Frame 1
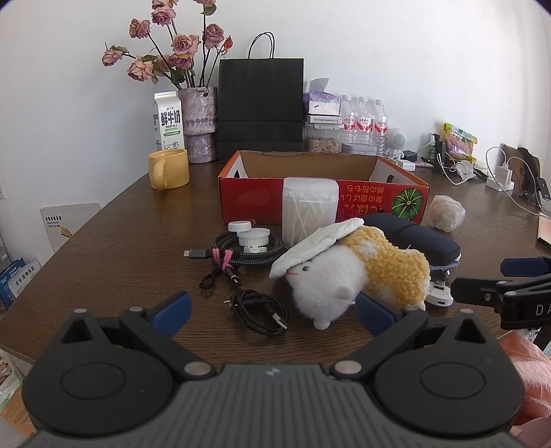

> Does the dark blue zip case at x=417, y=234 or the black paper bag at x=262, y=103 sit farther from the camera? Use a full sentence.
Of the two, the dark blue zip case at x=417, y=234 and the black paper bag at x=262, y=103, the farther is the black paper bag.
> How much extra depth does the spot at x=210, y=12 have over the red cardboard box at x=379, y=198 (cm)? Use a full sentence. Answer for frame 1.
Along the optical axis, the spot at x=210, y=12 is offset behind the red cardboard box at x=379, y=198 by 7.8 centimeters.
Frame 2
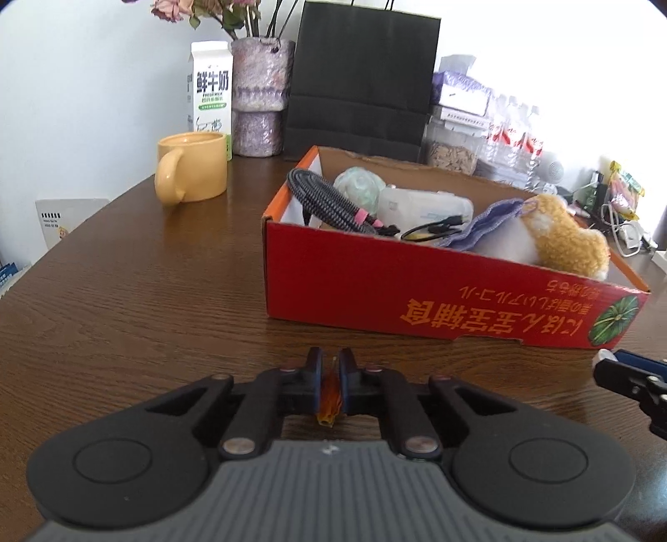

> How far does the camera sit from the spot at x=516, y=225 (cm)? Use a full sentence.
The camera is separated from the spot at x=516, y=225 by 22.0 centimeters.
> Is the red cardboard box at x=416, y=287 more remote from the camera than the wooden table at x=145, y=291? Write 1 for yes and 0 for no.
0
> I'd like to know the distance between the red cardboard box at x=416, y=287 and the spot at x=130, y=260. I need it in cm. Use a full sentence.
The real-world distance between the red cardboard box at x=416, y=287 and the spot at x=130, y=260 is approximately 24.5 centimeters.
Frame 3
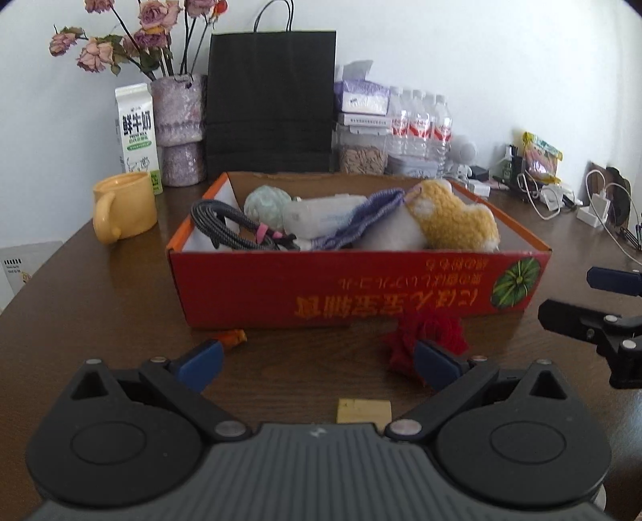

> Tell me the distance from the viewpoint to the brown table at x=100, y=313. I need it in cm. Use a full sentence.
The camera sees the brown table at x=100, y=313 at a depth of 22.9 centimeters.
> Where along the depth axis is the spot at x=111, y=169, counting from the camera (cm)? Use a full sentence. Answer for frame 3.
Relative to the camera, the spot at x=111, y=169 sits at a depth of 61.4 centimeters.
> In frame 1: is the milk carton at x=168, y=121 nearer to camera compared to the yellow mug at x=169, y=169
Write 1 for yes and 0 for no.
0
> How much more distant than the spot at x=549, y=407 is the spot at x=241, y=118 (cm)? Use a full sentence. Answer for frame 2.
Seen from the camera, the spot at x=241, y=118 lies further off than the spot at x=549, y=407 by about 36.7 centimeters.
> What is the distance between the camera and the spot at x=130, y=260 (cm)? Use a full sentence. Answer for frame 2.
In camera coordinates, the spot at x=130, y=260 has a depth of 24.5 centimeters.
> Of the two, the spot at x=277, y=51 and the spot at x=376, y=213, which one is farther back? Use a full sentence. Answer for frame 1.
Comparing how far the spot at x=277, y=51 and the spot at x=376, y=213 are from the camera, the farther is the spot at x=277, y=51.
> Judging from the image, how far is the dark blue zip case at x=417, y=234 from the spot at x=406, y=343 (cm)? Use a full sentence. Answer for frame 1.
The Euclidean distance from the dark blue zip case at x=417, y=234 to the spot at x=406, y=343 measures 24.6 centimeters.
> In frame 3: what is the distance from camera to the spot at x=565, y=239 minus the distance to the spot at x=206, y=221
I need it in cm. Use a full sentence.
The spot at x=565, y=239 sits deeper in the scene than the spot at x=206, y=221, by 22.7 centimeters.
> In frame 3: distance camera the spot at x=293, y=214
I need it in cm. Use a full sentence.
The spot at x=293, y=214 is at a depth of 33.3 centimeters.
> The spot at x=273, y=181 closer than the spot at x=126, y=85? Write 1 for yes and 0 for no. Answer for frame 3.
1
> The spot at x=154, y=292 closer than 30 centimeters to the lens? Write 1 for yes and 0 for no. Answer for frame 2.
1
